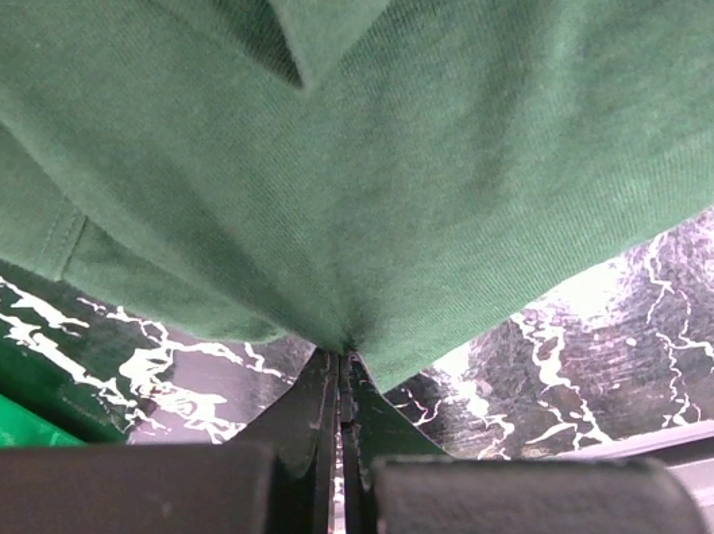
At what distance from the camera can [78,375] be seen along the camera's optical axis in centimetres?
19.1

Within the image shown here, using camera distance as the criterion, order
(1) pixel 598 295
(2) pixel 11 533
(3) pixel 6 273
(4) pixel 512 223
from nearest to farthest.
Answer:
(2) pixel 11 533
(4) pixel 512 223
(3) pixel 6 273
(1) pixel 598 295

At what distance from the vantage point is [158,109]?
3.78 inches

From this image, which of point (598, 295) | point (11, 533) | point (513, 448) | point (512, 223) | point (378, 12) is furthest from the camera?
point (513, 448)

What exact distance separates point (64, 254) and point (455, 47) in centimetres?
9.3

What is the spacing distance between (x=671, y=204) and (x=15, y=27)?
0.416ft

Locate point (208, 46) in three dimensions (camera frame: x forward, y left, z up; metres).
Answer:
(0.091, 0.025, 0.038)

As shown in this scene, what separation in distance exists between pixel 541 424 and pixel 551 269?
0.446ft

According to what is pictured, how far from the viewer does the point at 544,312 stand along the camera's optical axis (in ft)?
0.588

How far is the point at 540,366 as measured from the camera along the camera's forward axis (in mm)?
202

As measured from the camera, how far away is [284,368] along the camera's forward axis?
195 millimetres

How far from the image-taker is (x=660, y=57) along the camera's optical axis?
9.2 cm

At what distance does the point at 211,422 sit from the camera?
219 mm

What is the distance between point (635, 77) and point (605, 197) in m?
0.024

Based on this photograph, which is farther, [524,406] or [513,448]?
[513,448]

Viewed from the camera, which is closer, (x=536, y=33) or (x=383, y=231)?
(x=536, y=33)

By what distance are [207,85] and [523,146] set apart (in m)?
0.059

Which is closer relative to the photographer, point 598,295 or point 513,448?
point 598,295

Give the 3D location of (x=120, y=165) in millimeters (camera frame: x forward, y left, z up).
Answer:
(100, 45, 19)

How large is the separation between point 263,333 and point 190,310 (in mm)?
24

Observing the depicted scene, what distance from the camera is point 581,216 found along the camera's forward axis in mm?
112

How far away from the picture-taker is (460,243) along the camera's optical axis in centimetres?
11.7

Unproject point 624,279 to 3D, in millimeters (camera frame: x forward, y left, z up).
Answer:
(170, -86, -4)
